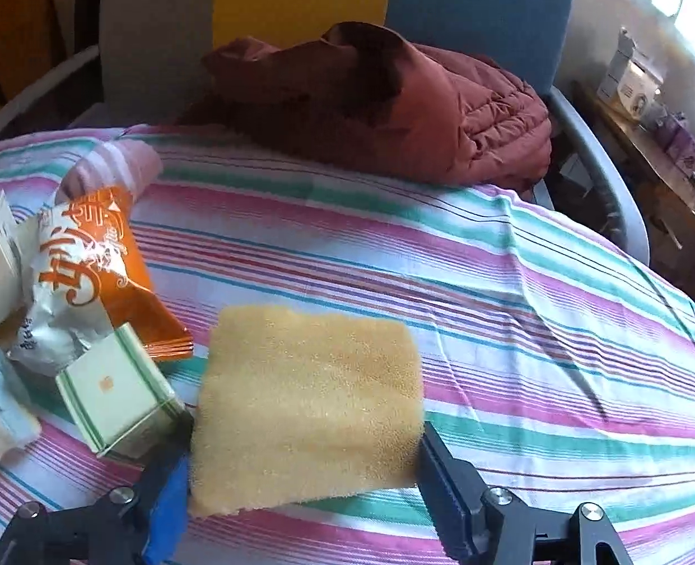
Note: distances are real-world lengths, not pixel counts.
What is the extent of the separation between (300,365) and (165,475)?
53 mm

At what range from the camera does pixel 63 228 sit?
0.372ft

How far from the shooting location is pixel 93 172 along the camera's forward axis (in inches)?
6.33

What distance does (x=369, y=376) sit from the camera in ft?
0.356

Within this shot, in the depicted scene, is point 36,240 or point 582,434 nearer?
point 36,240

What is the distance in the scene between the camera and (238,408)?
0.092 meters

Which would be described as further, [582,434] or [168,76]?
[168,76]

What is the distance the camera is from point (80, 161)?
158mm

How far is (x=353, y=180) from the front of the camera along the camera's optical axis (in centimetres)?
23.9

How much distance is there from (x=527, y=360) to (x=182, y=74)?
2.949 feet

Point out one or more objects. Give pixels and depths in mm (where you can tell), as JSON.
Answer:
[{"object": "dark red jacket", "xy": [367, 97], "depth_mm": 175}, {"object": "green-striped box", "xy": [120, 394], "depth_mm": 75}, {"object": "orange snack bag", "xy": [86, 265], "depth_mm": 114}, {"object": "cluttered desk", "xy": [658, 177]}, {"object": "striped bedsheet", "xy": [478, 288], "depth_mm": 202}, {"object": "yellow sponge", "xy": [311, 378], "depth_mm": 103}]

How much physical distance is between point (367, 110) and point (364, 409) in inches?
6.26

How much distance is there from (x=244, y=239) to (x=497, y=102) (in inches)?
12.22

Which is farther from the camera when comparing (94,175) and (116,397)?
(94,175)

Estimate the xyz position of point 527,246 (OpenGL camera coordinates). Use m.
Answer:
(0.135, 0.031, -0.232)

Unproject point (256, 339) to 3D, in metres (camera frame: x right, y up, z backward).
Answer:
(-0.030, -0.018, -0.108)

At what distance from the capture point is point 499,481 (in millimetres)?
138

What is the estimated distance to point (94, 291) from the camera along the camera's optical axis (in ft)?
0.379
